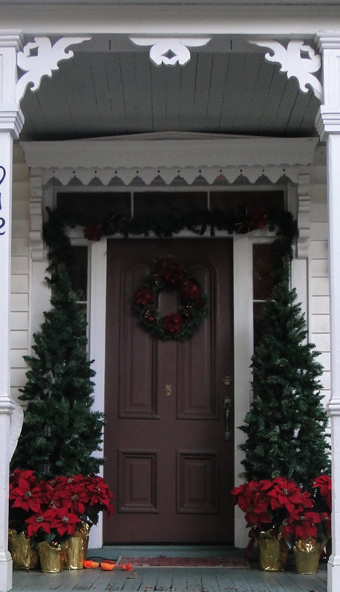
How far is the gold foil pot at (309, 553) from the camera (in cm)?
442.2
